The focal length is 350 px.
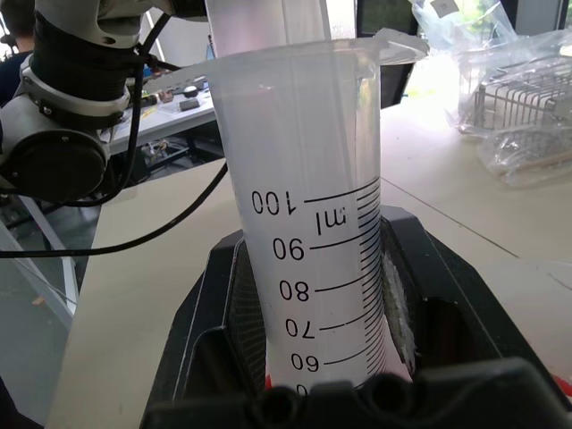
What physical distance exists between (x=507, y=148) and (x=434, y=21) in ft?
0.79

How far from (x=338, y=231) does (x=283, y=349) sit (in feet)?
0.11

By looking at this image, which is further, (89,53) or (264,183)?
(89,53)

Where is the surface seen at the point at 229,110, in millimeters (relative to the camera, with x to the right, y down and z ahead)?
(-10, -20, 69)

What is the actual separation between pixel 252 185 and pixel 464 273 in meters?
0.04

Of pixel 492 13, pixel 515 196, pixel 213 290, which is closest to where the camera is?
pixel 213 290

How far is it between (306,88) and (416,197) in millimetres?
405

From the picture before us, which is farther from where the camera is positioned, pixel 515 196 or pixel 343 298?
pixel 515 196

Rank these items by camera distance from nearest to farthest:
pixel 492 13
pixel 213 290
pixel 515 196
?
1. pixel 213 290
2. pixel 515 196
3. pixel 492 13

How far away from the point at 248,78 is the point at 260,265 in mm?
39

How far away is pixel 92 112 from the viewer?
9.11 inches

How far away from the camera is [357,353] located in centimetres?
8.5

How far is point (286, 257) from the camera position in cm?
7.4

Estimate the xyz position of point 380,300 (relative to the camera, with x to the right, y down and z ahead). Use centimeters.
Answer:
(2.4, 2.1, 8.6)

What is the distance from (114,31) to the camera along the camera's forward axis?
0.20m

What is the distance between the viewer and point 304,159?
6.7 cm

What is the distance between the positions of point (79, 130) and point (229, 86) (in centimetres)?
21.5

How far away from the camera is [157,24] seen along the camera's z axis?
225 mm

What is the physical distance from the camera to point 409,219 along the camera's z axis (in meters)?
0.08

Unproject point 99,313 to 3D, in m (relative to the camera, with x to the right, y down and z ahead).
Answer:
(-0.172, 0.094, 0.331)

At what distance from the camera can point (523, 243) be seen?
330 millimetres

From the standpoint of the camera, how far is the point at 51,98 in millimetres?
220

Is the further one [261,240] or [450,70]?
[450,70]
